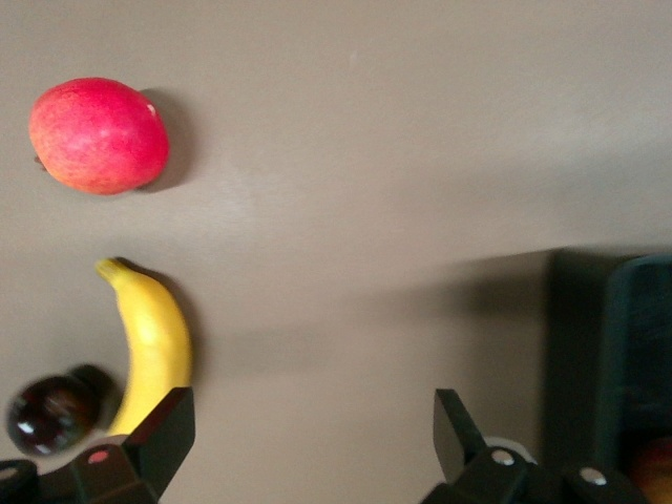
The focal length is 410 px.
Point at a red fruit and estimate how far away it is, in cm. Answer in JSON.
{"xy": [101, 135], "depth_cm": 24.2}
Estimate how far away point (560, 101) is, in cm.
26.9
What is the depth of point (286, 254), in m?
0.307
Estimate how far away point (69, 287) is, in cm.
33.3
